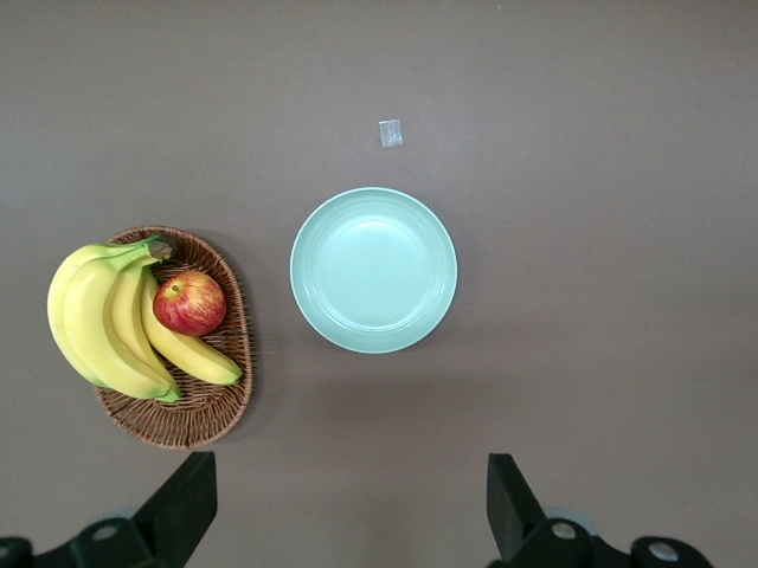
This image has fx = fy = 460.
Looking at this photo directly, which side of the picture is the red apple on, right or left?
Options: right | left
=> left
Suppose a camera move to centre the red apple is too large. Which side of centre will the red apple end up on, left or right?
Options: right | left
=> right
